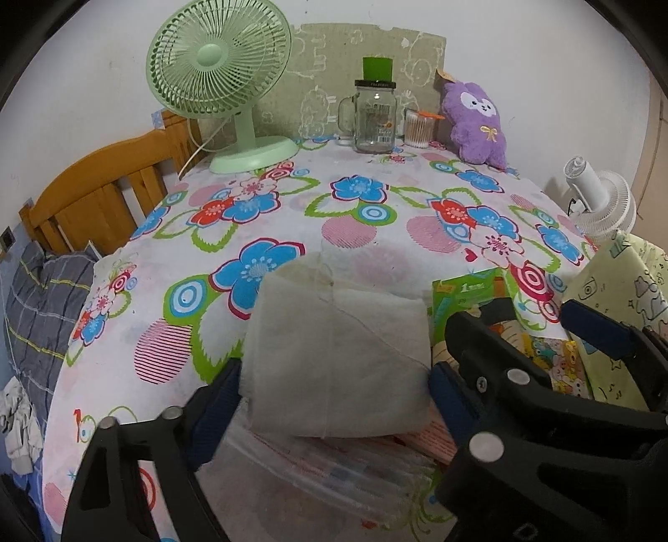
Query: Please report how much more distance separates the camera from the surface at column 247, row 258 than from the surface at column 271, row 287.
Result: 11.7 cm
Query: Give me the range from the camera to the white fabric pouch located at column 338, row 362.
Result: 9.9 cm
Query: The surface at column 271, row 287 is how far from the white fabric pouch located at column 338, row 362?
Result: 4.2 cm
